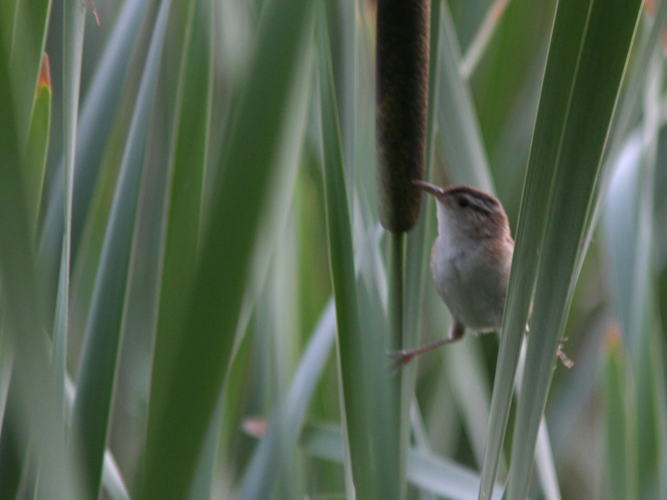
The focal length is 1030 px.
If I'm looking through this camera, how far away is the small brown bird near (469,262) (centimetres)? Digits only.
45
